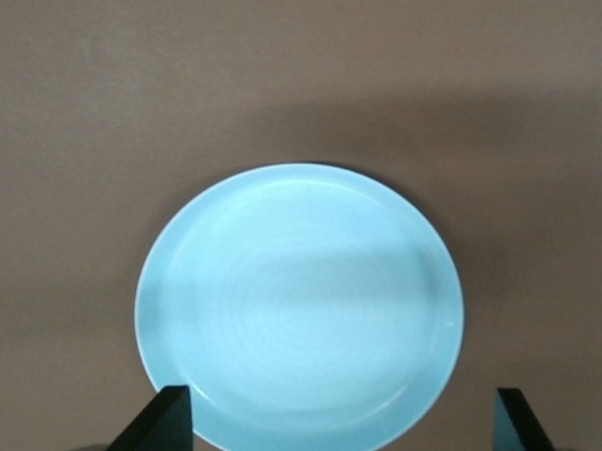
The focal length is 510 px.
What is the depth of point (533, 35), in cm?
28.6
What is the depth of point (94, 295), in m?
0.299
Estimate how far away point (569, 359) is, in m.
0.332
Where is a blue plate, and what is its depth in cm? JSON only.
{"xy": [298, 296], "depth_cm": 30.7}
